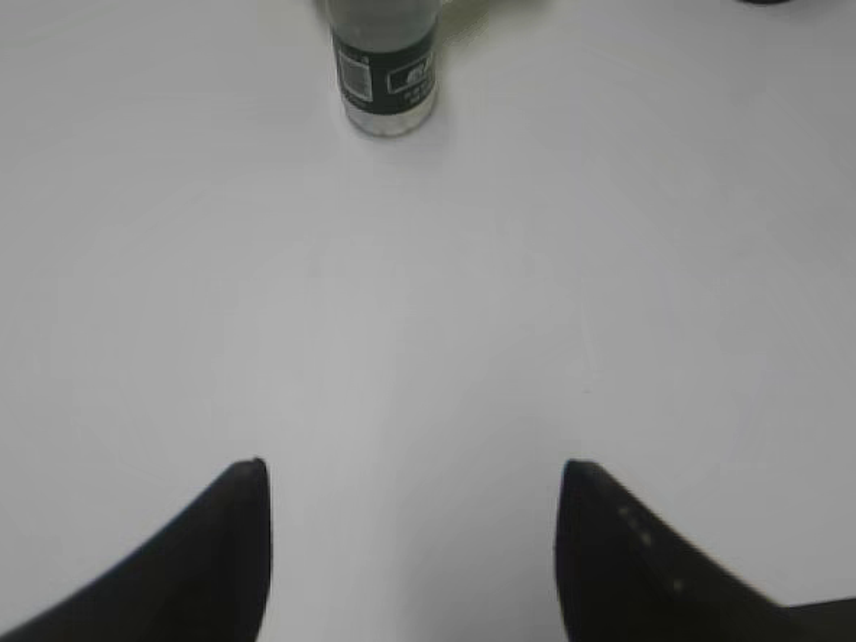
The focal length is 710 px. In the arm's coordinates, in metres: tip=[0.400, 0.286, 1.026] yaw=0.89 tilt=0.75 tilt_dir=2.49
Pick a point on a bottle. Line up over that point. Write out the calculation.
Bottle: at (382, 36)
Where the gripper would land: (415, 581)
Error right in the picture ≈ -0.016 m
Error up in the picture ≈ 0.260 m
Picture right, in the arm's axes = (cos(yaw), sin(yaw)) = (cos(0.89), sin(0.89)) = (0.629, 0.777)
Picture up, in the arm's axes = (-sin(yaw), cos(yaw)) = (-0.777, 0.629)
Move = error right × picture right + error up × picture up = -0.016 × (0.629, 0.777) + 0.260 × (-0.777, 0.629) = (-0.212, 0.151) m
Target = tip + move = (0.400, 0.286) + (-0.212, 0.151) = (0.188, 0.437) m
Distance to move = √((-0.212)² + 0.151²) = 0.260 m
Lined up already (within 0.02 m)? 0.260 ≥ 0.02, so no
